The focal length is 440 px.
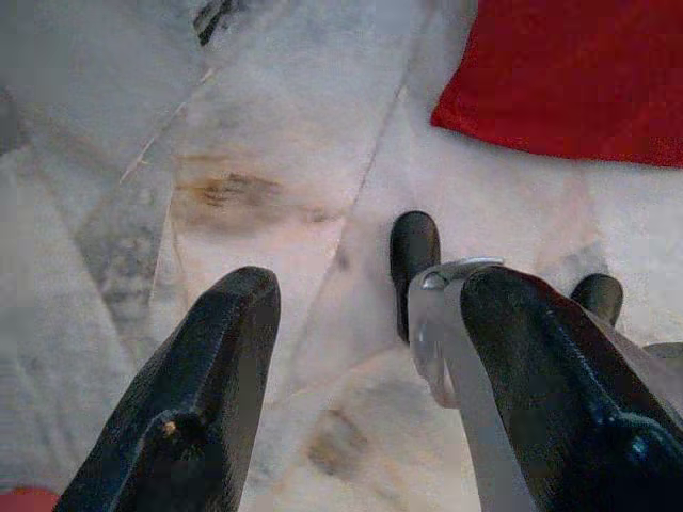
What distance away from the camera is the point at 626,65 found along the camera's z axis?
0.456m

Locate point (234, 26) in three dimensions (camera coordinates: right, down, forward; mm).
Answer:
(-156, -323, 602)

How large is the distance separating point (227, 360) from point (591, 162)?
2.205 ft

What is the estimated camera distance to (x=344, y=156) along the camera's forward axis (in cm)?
61.6

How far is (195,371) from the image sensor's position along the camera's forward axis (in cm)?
6.2

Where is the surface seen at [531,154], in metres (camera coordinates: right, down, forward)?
(0.263, -0.145, 0.608)

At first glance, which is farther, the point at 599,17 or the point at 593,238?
the point at 593,238

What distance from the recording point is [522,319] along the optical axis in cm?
7.8

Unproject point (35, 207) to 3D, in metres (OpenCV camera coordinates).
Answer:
(-0.465, -0.074, 0.644)

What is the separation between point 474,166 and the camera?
2.010 ft

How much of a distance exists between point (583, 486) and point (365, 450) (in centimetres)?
65.7

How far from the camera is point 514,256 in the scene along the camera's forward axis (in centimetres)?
62.7

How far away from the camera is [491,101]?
0.550 meters

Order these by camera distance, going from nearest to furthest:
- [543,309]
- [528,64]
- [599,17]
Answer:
[543,309]
[599,17]
[528,64]

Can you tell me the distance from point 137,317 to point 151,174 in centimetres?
21.6

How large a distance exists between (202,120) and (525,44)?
430 millimetres

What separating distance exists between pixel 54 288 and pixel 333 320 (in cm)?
42.9

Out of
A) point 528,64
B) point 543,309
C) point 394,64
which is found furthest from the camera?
point 394,64

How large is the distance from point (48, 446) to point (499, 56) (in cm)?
87.0

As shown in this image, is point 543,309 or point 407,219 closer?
point 543,309

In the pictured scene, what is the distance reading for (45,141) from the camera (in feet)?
2.080

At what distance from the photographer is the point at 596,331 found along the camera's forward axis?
0.231 feet

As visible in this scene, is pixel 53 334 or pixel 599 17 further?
pixel 53 334
